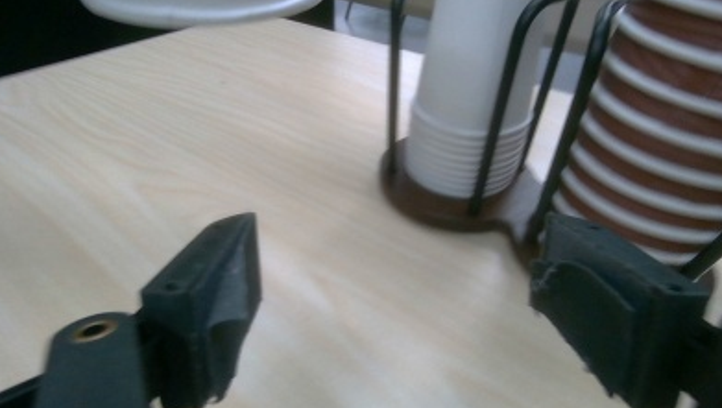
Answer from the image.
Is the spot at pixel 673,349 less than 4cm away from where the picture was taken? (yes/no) No.
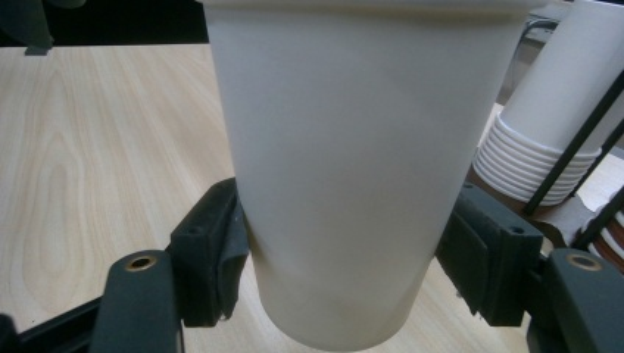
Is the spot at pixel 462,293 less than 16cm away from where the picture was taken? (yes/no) Yes.
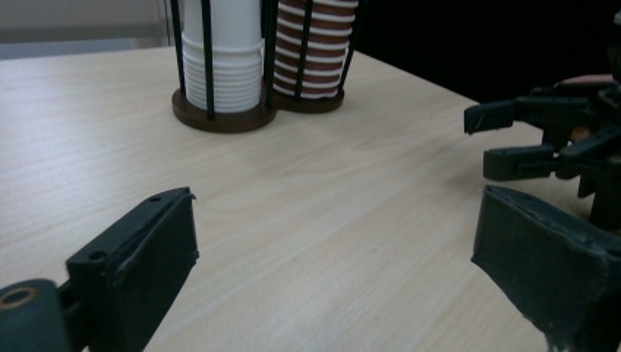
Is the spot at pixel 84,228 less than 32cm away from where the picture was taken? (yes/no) Yes.
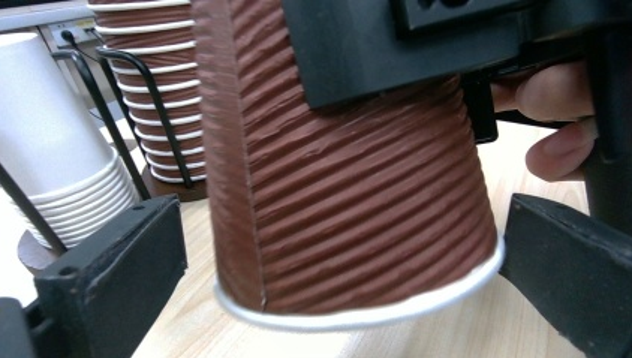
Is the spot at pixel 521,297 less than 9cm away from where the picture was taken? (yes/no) No.
